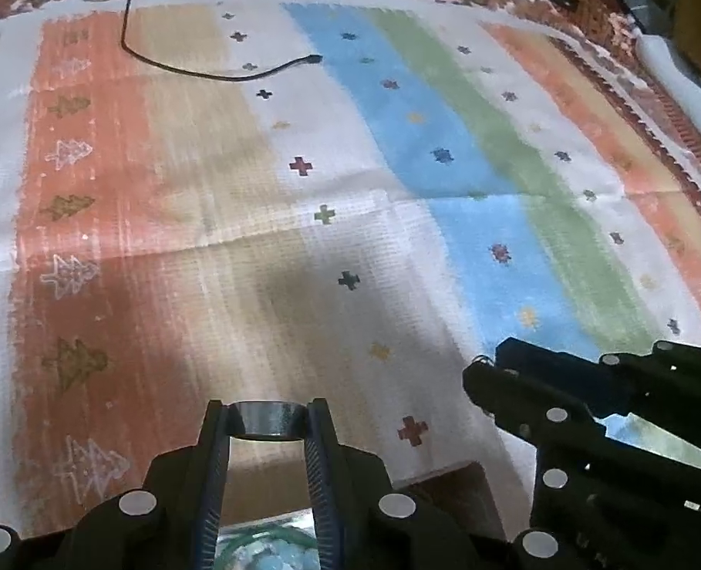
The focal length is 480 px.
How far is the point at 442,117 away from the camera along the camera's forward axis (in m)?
0.477

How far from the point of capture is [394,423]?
0.282m

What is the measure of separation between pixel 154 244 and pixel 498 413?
0.826ft

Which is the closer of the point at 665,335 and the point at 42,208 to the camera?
the point at 42,208

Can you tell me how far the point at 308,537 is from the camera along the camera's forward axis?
226mm

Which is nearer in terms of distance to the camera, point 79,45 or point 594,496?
point 594,496

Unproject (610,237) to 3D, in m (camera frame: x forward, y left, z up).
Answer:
(0.454, -0.282, 0.052)

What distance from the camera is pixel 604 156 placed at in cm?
55.2

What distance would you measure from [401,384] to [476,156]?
0.261 meters

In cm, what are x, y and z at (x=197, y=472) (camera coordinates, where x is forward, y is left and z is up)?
(8.8, 3.0, -3.9)

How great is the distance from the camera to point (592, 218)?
460 mm

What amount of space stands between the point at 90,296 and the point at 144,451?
0.111 metres

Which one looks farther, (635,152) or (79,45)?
(635,152)

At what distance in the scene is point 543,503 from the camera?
105 mm

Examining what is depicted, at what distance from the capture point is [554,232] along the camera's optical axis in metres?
0.423

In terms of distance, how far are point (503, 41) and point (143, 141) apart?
601mm

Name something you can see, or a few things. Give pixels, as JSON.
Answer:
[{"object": "black cable", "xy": [227, 78]}]

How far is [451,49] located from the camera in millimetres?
598
